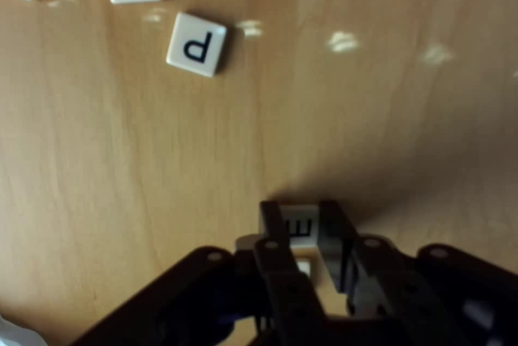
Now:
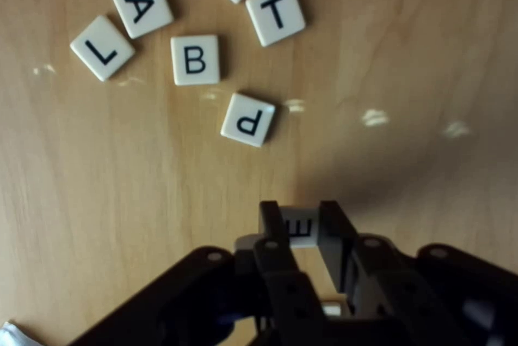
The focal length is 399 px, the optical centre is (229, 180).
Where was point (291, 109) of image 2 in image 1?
[246, 32]
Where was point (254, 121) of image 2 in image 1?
[203, 45]
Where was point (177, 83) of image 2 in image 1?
[113, 0]
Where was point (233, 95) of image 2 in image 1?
[178, 14]
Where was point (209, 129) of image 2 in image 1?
[154, 57]
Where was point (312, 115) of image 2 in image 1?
[271, 40]
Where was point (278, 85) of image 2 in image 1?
[230, 4]
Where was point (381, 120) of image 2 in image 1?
[350, 45]
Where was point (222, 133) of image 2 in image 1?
[168, 60]
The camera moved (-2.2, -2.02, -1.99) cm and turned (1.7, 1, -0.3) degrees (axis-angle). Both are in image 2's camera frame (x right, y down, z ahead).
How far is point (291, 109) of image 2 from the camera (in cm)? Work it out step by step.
Match in image 1: (246, 32)
Lens distortion: small
With the camera's turn undone = (246, 32) rotated by (-1.7, -1, 0.3) degrees = (240, 45)
Shift in y = 45 - 109 = -64 px
Pixels from centre = 45 - 180 = -135 px
Depth = (focal length · move down - pixels from centre · move ahead) / shift = (399 · (-2.02) - (-135) · (-1.99)) / (-64) = (-805.98 - 268.65) / (-64) = -1074.63 / (-64) = 16.8 cm
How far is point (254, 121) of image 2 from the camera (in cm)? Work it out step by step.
Match in image 1: (203, 45)
Lens distortion: small
With the camera's turn undone = (203, 45) rotated by (-1.7, -1, 0.3) degrees = (197, 58)
Shift in y = 58 - 121 = -63 px
Pixels from centre = 58 - 180 = -122 px
Depth = (focal length · move down - pixels from centre · move ahead) / shift = (399 · (-2.02) - (-122) · (-1.99)) / (-63) = (-805.98 - 242.78) / (-63) = -1048.76 / (-63) = 16.6 cm
